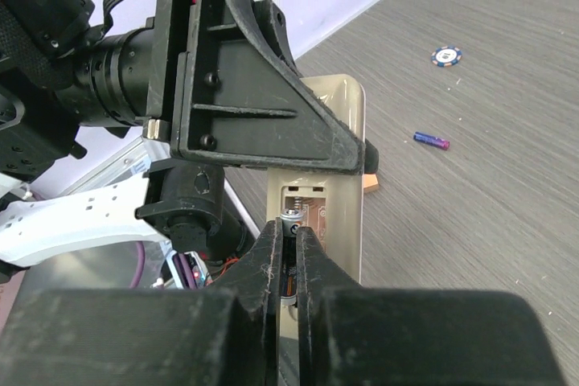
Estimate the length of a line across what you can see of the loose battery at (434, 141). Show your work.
Actual size ≈ 4.4 cm
Endpoints: (414, 135), (449, 146)
Size in pixels = √((449 − 414)² + (146 − 135)²) = 37 px
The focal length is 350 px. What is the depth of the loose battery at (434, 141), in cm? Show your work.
Distance = focal length × actual size ÷ size in pixels = 350 × 4.4 ÷ 37 = 41.6 cm
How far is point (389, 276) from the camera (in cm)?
36.6
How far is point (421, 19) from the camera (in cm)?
55.9
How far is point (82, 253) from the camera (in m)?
0.53
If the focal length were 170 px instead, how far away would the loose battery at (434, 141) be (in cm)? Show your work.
Distance = focal length × actual size ÷ size in pixels = 170 × 4.4 ÷ 37 = 20.2 cm
